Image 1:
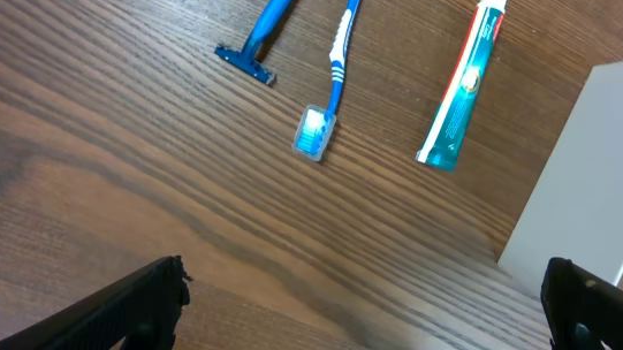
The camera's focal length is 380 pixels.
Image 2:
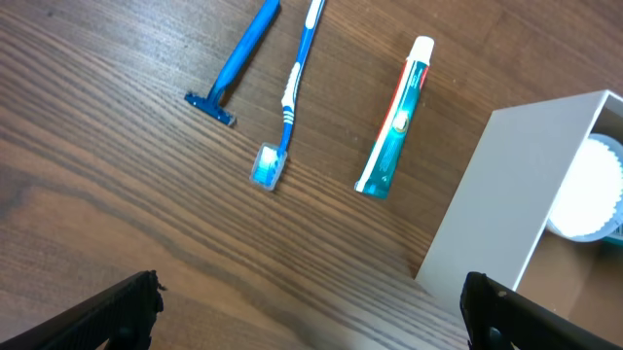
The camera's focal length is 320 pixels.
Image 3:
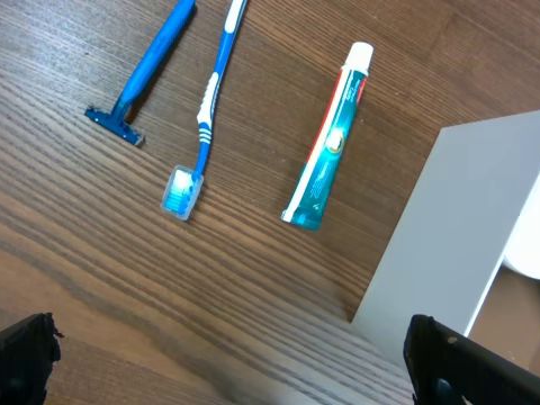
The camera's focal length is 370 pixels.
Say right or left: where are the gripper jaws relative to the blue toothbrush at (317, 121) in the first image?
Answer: right
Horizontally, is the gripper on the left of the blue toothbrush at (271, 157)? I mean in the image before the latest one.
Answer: no
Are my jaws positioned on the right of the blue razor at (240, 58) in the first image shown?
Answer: yes
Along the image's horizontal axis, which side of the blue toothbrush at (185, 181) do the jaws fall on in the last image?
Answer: right
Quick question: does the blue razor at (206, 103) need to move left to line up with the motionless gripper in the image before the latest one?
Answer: no
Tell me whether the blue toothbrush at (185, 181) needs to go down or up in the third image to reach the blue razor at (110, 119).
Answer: up
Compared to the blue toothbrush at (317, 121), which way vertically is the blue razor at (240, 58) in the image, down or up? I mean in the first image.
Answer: up
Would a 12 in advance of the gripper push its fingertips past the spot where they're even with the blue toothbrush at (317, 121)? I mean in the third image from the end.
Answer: yes
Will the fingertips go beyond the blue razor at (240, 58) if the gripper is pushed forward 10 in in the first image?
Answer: yes
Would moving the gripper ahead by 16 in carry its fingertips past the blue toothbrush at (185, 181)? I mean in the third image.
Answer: yes
